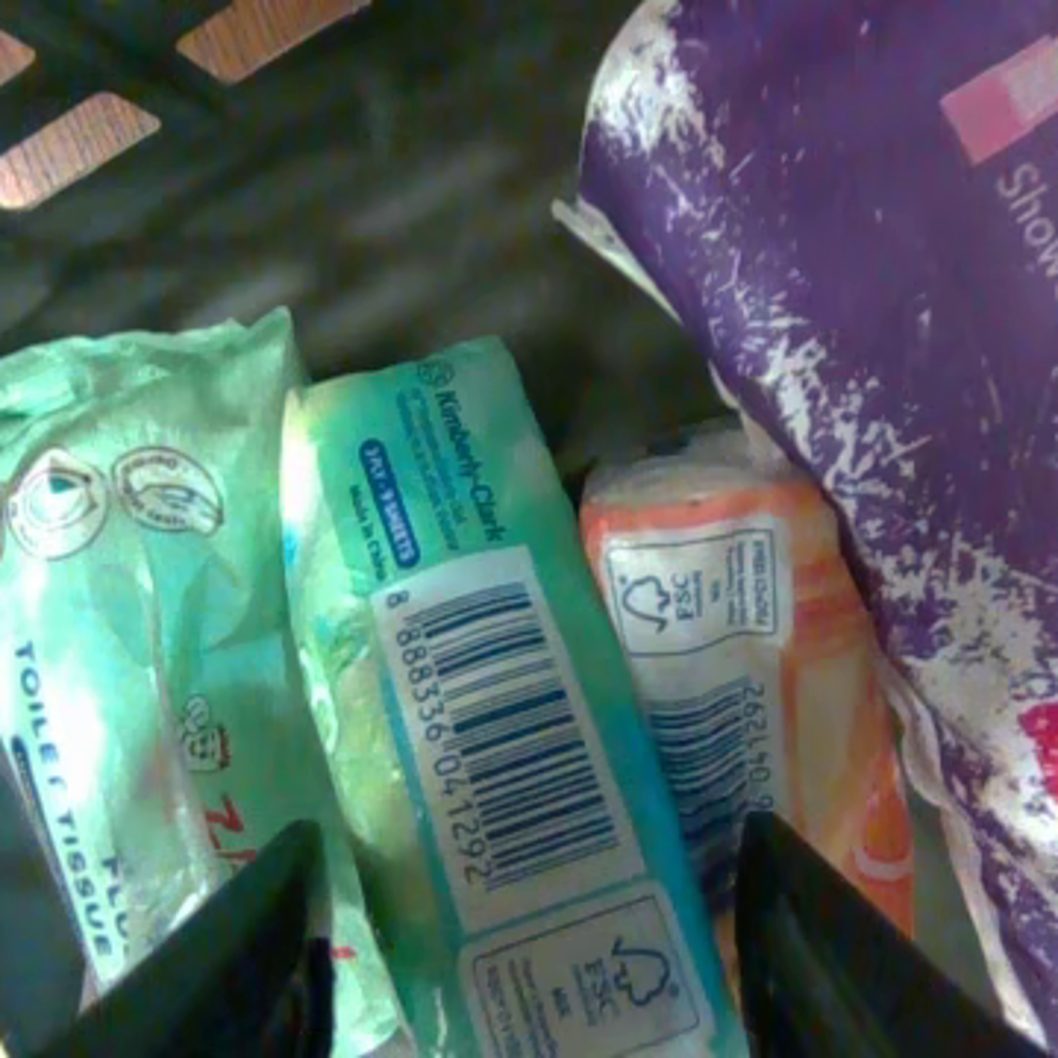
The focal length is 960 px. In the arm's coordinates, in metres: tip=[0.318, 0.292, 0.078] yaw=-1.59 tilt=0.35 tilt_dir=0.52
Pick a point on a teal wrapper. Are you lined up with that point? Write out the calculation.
Teal wrapper: pixel (533, 897)
Where the gripper would land: (532, 869)
Error right in the image ≈ 0.002 m
Error up in the image ≈ 0.002 m
Image right, in the arm's axes = (cos(yaw), sin(yaw)) = (cos(-1.59), sin(-1.59)) = (-0.019, -1.000)
Image up, in the arm's axes = (-sin(yaw), cos(yaw)) = (1.000, -0.019)
Move = error right × image right + error up × image up = 0.002 × (-0.019, -1.000) + 0.002 × (1.000, -0.019) = (0.002, -0.002) m
Target = tip + move = (0.318, 0.292) + (0.002, -0.002) = (0.320, 0.290) m
Length of the move = √(0.002² + (-0.002)²) = 0.003 m
Lined up (within 0.02 m)? 0.003 < 0.02, so yes
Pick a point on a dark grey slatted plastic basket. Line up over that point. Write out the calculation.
Dark grey slatted plastic basket: pixel (339, 186)
Where the gripper would land: (532, 869)
Error right in the image ≈ -0.039 m
Error up in the image ≈ 0.076 m
Image right, in the arm's axes = (cos(yaw), sin(yaw)) = (cos(-1.59), sin(-1.59)) = (-0.019, -1.000)
Image up, in the arm's axes = (-sin(yaw), cos(yaw)) = (1.000, -0.019)
Move = error right × image right + error up × image up = -0.039 × (-0.019, -1.000) + 0.076 × (1.000, -0.019) = (0.077, 0.038) m
Target = tip + move = (0.318, 0.292) + (0.077, 0.038) = (0.395, 0.330) m
Length of the move = √(0.077² + 0.038²) = 0.086 m
Lined up before the move (within 0.02 m)? 0.086 ≥ 0.02, so no
